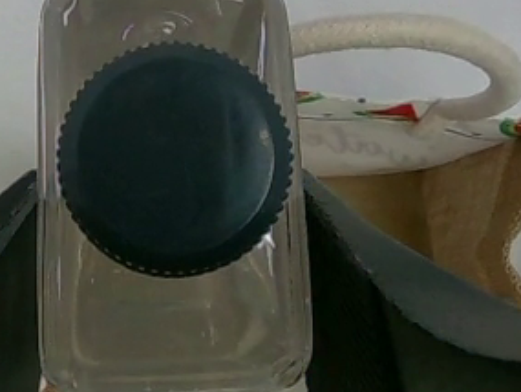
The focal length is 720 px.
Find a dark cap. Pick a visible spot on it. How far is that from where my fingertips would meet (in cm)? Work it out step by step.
Where the fingertips would meet: at (169, 188), depth: about 14.9 cm
Dark cap: at (174, 140), depth: about 10.4 cm
Forward = object depth - fingertip depth = 10.4 - 14.9 = -4.5 cm
Right of the fingertips: about 0.0 cm
Down from the fingertips: about -1.3 cm
Straight-line distance = sqrt(forward^2 + right^2 + down^2) = sqrt((-4.5)^2 + 0.0^2 + (-1.3)^2) = 4.7 cm
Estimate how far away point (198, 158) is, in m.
0.104
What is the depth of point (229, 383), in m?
0.114
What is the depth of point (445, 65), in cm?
46.7
